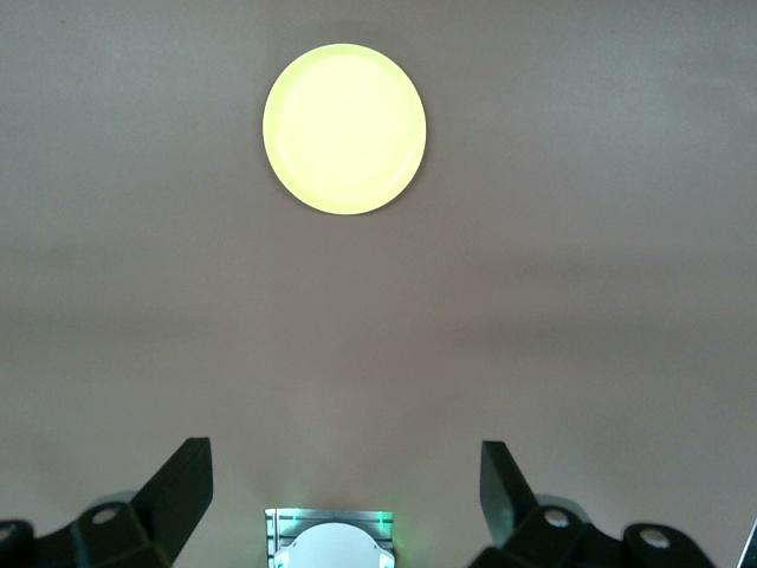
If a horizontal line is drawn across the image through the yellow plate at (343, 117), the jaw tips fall below it.
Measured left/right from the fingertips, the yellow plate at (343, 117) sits 2.9 centimetres left.
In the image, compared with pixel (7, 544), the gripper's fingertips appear higher.
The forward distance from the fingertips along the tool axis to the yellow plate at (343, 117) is 39.3 centimetres.
